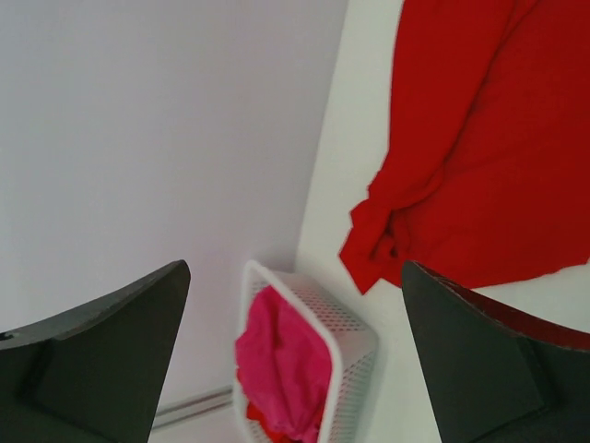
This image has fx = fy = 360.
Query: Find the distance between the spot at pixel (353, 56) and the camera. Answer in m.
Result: ~0.499 m
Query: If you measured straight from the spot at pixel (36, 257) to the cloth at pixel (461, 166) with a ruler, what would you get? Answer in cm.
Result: ~49.9 cm
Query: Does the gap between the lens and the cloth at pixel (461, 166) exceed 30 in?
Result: no
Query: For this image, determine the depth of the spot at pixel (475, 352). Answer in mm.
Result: ~88 mm
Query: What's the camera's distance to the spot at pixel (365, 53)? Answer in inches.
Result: ~18.9 in
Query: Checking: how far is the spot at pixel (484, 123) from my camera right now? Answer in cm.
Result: ~34.7 cm
